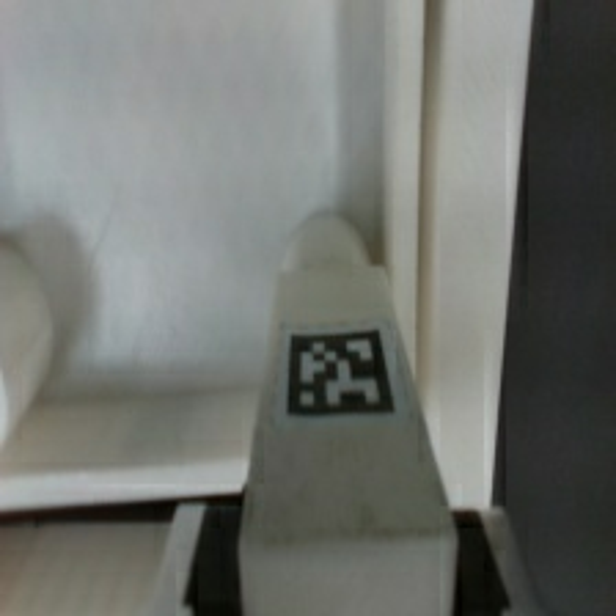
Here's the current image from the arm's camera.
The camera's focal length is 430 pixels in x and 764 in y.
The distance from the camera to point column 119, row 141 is 138 mm.
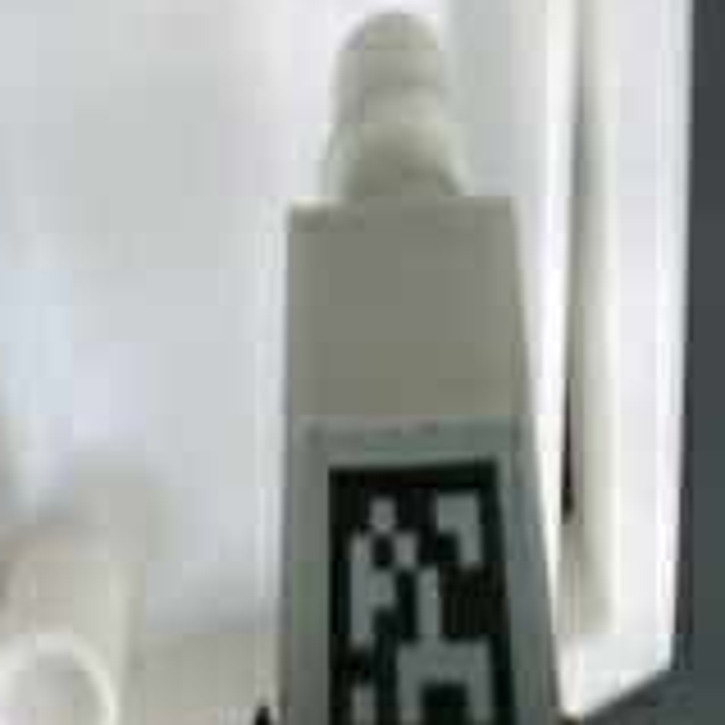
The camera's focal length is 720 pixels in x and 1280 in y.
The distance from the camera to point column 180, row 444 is 203 mm.
